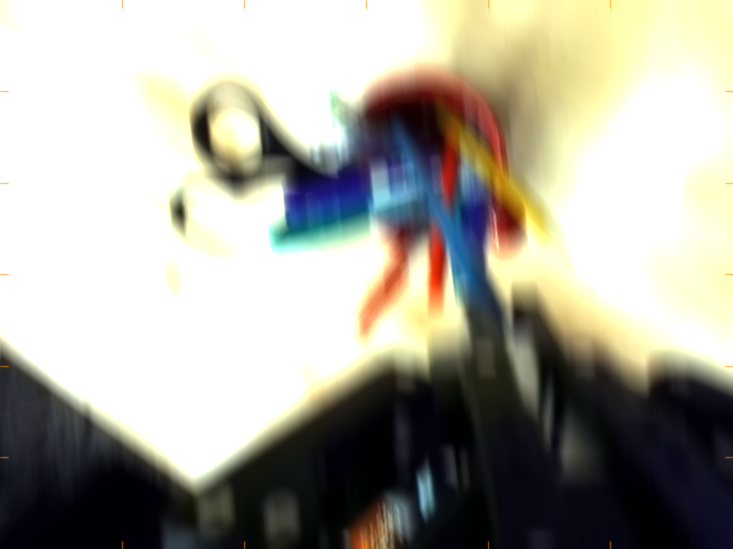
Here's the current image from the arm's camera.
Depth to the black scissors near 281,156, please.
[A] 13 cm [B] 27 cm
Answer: B
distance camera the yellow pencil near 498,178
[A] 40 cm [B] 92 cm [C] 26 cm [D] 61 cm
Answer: C
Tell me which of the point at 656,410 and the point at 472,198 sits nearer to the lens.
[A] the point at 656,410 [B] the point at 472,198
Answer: A
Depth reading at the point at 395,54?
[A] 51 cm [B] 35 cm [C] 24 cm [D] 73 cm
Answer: B
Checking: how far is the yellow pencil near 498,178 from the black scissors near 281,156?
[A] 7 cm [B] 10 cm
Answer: B
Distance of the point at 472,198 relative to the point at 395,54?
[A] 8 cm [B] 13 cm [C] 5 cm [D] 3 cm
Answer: B
